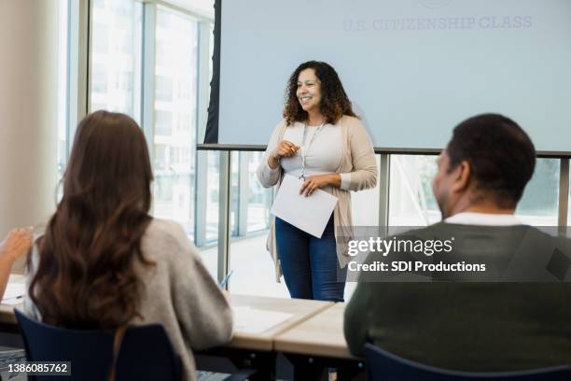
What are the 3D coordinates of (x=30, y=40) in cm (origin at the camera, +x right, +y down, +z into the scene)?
(-172, -101, 452)

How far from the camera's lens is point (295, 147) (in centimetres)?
324

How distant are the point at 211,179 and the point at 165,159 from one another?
55 cm

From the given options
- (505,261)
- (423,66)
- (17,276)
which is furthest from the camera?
(423,66)

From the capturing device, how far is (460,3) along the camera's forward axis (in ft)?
12.4

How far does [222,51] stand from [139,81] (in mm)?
1526

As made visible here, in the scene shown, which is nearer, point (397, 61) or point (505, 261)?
point (505, 261)

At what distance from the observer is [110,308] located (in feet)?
4.77

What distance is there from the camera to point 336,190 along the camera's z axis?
3260 millimetres

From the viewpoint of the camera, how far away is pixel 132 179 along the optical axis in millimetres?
1539

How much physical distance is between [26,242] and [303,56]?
8.01 feet

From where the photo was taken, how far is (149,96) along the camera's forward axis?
5.66m

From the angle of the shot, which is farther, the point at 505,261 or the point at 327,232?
the point at 327,232

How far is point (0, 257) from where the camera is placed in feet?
6.59

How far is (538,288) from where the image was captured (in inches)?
55.1

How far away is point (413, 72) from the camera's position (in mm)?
3852

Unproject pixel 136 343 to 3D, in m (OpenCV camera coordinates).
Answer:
(-0.32, 0.32, 1.42)

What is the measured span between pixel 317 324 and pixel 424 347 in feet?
1.60

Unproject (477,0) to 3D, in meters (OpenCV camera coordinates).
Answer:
(1.07, -1.05, 3.73)

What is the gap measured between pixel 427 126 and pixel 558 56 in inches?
30.5

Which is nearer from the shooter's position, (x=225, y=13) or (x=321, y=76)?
(x=321, y=76)

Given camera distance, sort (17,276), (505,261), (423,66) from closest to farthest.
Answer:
(505,261) → (17,276) → (423,66)

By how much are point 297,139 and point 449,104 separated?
1020mm
